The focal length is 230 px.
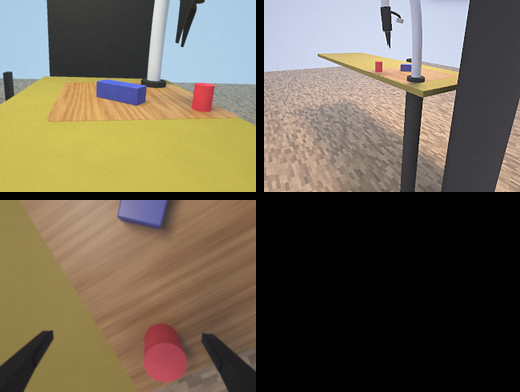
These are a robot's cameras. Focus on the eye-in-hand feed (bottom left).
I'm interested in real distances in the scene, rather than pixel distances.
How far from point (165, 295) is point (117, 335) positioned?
0.080m

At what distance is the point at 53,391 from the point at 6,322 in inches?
4.55

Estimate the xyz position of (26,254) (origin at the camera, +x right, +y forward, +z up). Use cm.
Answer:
(-12.5, 28.3, 5.1)

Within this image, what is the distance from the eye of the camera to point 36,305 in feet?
0.973

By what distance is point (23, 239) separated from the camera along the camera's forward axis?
0.279m

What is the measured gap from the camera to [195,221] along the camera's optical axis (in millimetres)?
261

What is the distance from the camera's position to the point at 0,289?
0.968 ft

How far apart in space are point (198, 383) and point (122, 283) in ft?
3.205

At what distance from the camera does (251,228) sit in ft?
0.850

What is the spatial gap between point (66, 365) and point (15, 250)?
6.36 inches

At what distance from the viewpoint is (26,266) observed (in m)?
0.286

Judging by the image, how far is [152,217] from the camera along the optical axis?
0.731ft

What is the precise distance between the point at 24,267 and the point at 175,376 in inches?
8.59

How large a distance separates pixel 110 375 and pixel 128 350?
4.4 cm

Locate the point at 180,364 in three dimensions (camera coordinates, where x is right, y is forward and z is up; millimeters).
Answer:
(53, 235, -68)

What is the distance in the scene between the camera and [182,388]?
110.6 centimetres

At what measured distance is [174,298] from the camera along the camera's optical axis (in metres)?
0.282

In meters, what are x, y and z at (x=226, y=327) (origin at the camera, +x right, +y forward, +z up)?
(0.120, 0.284, -0.038)
